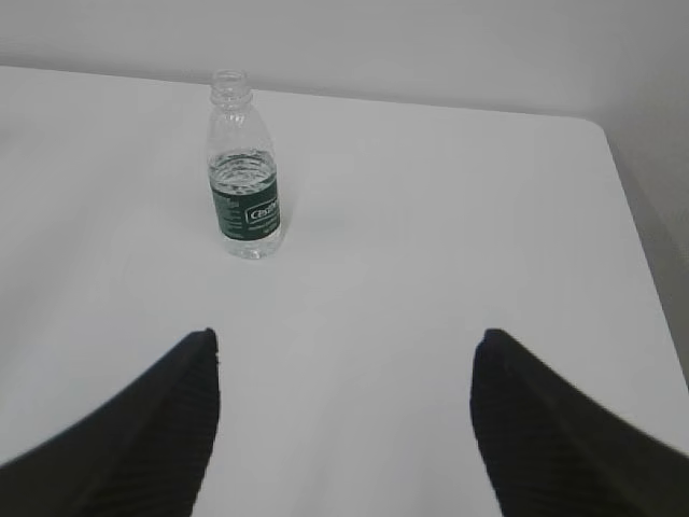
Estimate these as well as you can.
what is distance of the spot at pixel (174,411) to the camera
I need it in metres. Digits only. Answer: 0.091
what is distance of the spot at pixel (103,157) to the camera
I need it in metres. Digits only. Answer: 0.627
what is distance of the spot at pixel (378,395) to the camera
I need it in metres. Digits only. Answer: 0.410
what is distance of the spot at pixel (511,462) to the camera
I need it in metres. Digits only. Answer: 0.096
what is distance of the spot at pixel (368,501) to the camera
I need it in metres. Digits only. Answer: 0.354
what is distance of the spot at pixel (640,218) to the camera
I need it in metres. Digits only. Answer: 0.828
